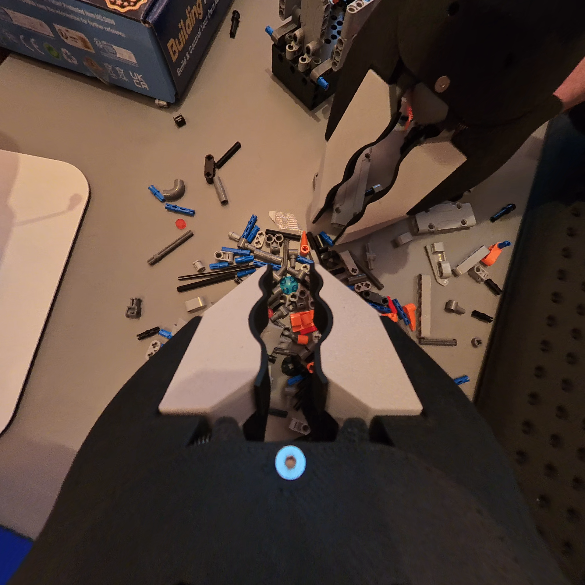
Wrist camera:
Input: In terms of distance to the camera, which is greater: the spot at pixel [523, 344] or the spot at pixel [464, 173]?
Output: the spot at pixel [523, 344]
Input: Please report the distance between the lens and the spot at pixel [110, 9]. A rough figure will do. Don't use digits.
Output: seventeen centimetres
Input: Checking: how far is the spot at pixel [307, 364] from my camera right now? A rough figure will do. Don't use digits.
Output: twenty centimetres
